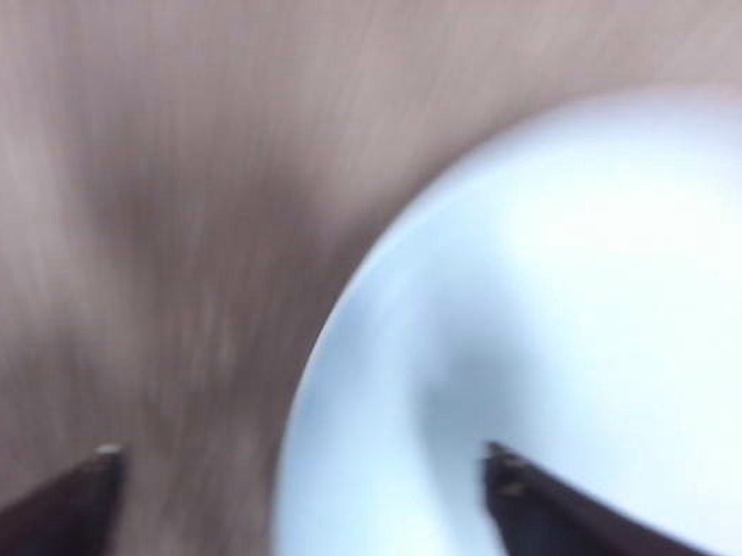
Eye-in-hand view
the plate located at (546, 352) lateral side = right
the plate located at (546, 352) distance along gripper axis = 5.9 centimeters
